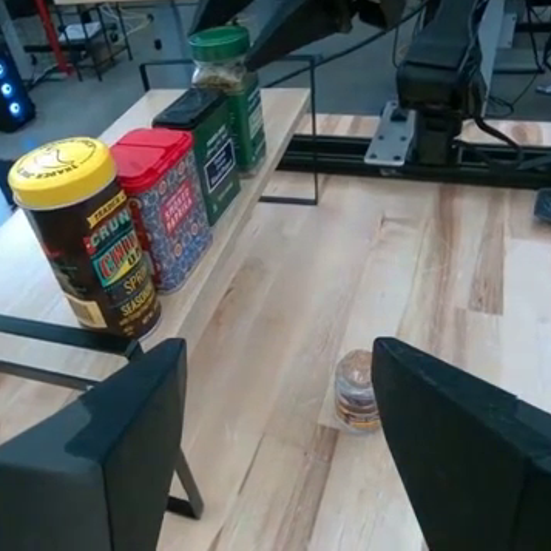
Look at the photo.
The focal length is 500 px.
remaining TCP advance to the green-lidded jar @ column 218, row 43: 28.4 centimetres
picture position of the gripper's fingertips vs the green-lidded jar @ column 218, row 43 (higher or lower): Lower
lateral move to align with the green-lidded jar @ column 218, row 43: 2.7 centimetres left
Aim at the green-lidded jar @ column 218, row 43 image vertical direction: Up
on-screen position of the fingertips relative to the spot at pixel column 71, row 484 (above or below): Above
